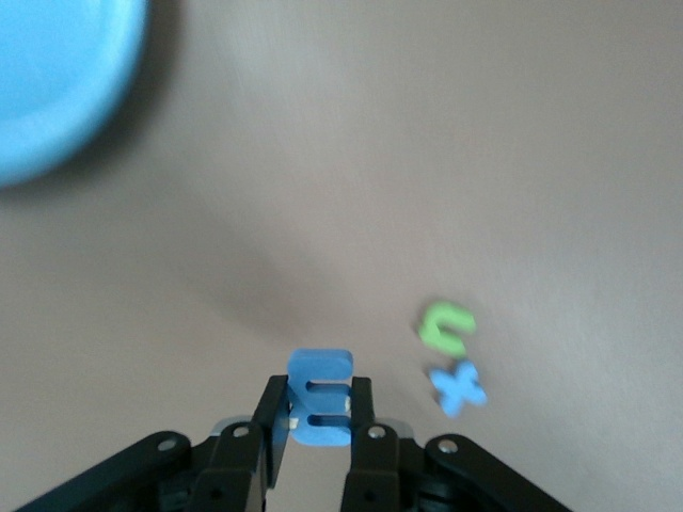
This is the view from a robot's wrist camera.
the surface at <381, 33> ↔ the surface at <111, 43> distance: 13.0cm
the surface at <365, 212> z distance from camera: 21.7cm
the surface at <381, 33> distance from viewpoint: 20.7cm
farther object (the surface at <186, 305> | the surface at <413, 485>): the surface at <186, 305>
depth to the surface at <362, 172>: 21.5cm
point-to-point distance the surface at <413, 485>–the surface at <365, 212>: 13.8cm
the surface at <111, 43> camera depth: 19.3cm
